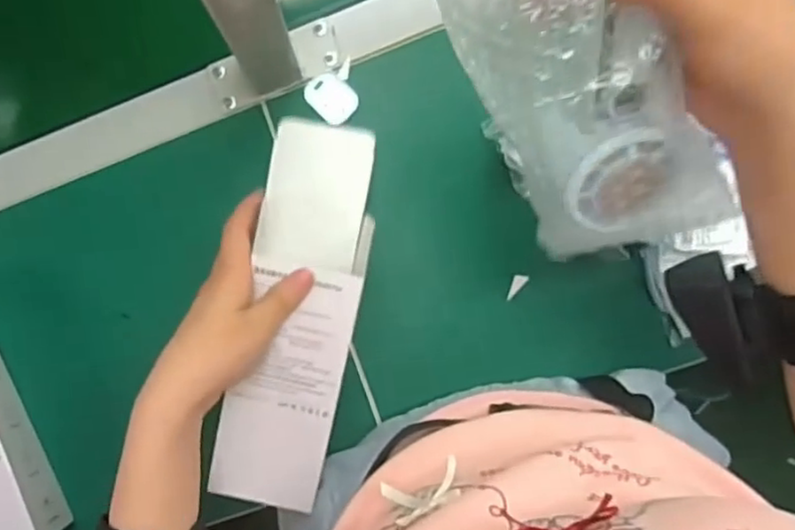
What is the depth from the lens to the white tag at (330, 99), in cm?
51.3
